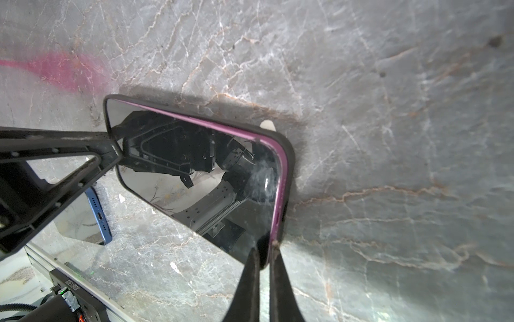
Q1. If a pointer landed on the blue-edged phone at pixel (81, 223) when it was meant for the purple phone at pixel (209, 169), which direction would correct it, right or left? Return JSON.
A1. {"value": "right"}

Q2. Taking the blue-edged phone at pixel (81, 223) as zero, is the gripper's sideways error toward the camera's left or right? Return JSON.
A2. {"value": "right"}

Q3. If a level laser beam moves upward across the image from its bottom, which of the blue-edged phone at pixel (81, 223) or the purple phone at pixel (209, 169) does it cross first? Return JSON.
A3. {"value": "the blue-edged phone"}

